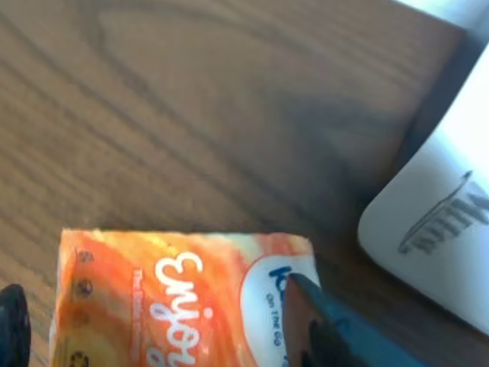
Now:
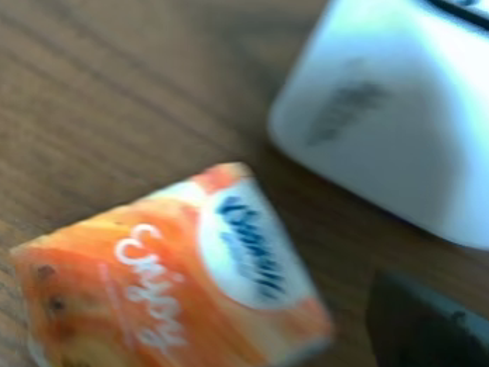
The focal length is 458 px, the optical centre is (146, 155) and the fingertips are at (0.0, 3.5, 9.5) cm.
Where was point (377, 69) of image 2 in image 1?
out of view
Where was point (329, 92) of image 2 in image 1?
[435, 201]
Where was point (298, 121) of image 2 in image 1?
[392, 226]
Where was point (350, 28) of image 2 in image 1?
[460, 139]
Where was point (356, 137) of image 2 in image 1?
[459, 252]
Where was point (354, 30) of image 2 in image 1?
[465, 141]
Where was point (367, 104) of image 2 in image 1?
[478, 220]
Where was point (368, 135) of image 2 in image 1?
[475, 253]
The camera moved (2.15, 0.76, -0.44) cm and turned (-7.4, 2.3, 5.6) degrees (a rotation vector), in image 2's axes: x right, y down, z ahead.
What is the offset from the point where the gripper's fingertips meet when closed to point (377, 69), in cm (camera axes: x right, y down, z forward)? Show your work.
Same point in image 1: out of view, so can't triangulate
Estimated depth ≈ 12.7 cm
Right of the camera = (x - centre x) × depth / focal length = (377 - 146) × 12.7 / 458 = 6.4 cm
Down from the camera = (y - centre y) × depth / focal length = (69 - 155) × 12.7 / 458 = -2.4 cm
From the fingertips = (right, down, depth) - fingertips = (6.4, -2.4, 12.7) - (0.0, 3.5, 9.5) = (6.4, -5.9, 3.2) cm
Between the fingers? no
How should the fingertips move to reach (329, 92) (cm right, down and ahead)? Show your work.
Same point in image 1: (435, 201)
Lens distortion: small
Without the rotation = (435, 201) rotated by (7.4, -2.3, -5.6) degrees = (410, 115)
Shift in x = 410 - 329 = 81 px
Pixels from centre = 410 - 146 = 264 px
Depth = (focal length × move right - pixels from centre × move ahead) / shift = (458 × 2.15 - 264 × (-0.44)) / 81 = (984.7 - (-116.16)) / 81 = 1100.86 / 81 = 13.6 cm
Right of the camera = (x - centre x) × depth / focal length = (329 - 146) × 13.6 / 458 = 5.4 cm
Down from the camera = (y - centre y) × depth / focal length = (92 - 155) × 13.6 / 458 = -1.9 cm
From the fingertips = (right, down, depth) - fingertips = (5.4, -1.9, 13.6) - (0.0, 3.5, 9.5) = (5.4, -5.4, 4.1) cm
Between the fingers? no
